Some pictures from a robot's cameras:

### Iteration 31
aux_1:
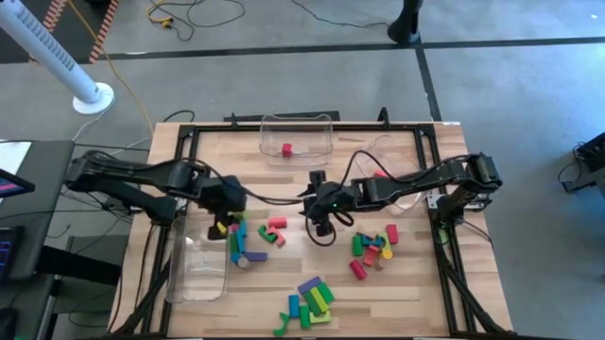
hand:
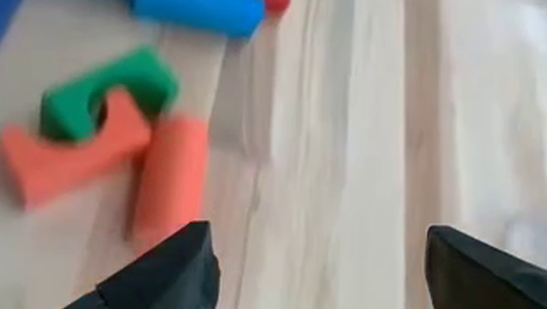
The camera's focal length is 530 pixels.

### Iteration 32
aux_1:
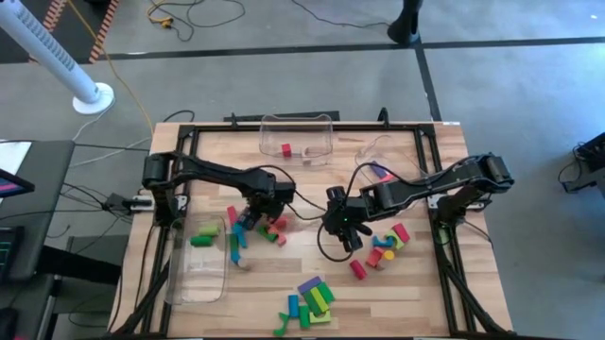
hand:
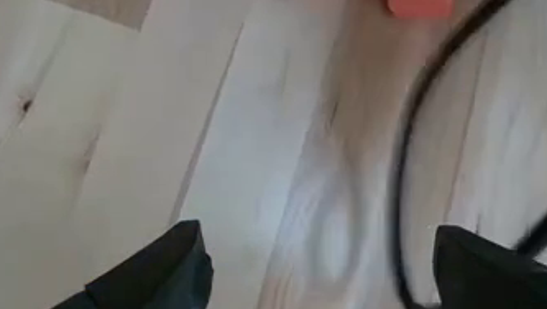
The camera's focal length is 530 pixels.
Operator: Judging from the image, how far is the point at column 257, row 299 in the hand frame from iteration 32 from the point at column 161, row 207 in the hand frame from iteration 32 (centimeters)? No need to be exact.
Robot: 6 cm
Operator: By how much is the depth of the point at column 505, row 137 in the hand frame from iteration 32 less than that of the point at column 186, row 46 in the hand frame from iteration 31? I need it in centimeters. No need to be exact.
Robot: 5 cm
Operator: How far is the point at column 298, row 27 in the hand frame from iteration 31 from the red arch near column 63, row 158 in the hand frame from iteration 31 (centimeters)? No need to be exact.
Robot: 19 cm
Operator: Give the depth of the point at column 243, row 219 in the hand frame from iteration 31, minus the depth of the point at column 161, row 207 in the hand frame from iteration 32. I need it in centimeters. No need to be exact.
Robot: 5 cm
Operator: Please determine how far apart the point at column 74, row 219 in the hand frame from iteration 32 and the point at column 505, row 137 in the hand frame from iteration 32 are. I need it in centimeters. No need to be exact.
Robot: 21 cm
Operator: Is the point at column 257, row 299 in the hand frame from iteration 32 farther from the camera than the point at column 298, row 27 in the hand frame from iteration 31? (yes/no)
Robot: No
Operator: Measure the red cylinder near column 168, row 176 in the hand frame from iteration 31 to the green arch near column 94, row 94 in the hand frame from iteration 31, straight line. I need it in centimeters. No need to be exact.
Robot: 5 cm
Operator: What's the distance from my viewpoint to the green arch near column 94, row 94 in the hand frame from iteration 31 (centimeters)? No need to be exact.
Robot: 25 cm
